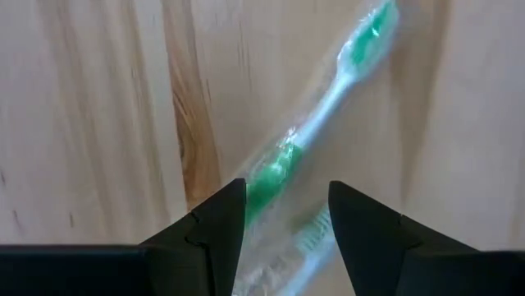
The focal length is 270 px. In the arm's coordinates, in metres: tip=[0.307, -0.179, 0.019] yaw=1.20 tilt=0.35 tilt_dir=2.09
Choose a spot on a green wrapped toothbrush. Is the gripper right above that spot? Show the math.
Green wrapped toothbrush: at (275, 173)
Going straight down, the gripper lands at: (284, 192)
Offset right in the picture ~ -0.004 m
Offset up in the picture ~ 0.008 m
Picture right, in the arm's axes = (cos(yaw), sin(yaw)) = (cos(1.20), sin(1.20)) = (0.362, 0.932)
Picture up, in the arm's axes = (-sin(yaw), cos(yaw)) = (-0.932, 0.362)
Move = offset right * picture right + offset up * picture up = -0.004 * (0.362, 0.932) + 0.008 * (-0.932, 0.362) = (-0.009, -0.001) m
Goal = tip + move = (0.307, -0.179) + (-0.009, -0.001) = (0.298, -0.180) m
Length of the move = sqrt((-0.009)**2 + (-0.001)**2) = 0.009 m
Lined up (within 0.02 m)? 0.009 < 0.02, so yes
